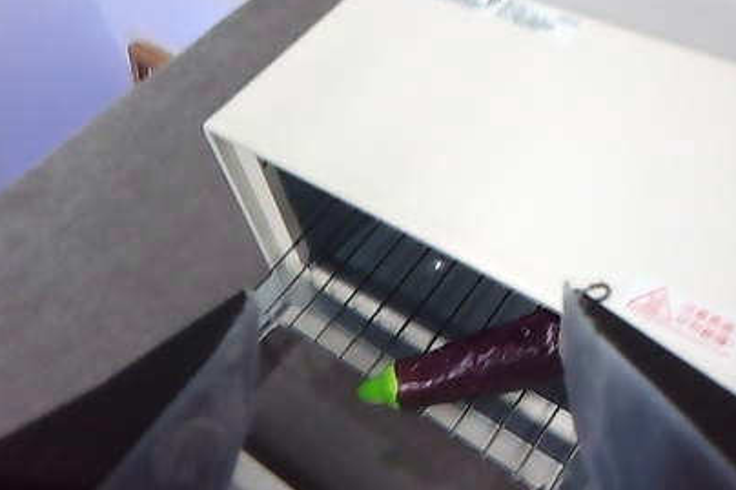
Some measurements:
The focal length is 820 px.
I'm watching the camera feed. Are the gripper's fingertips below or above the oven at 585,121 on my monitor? below
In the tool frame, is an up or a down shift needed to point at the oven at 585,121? down
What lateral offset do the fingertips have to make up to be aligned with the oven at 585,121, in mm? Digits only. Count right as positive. 99
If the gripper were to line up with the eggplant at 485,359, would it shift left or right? right
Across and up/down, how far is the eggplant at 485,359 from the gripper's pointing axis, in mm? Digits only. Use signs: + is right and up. (41, -216)
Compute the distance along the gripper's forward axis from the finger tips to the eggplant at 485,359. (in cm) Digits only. 29.0
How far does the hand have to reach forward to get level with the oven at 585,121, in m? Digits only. 0.337
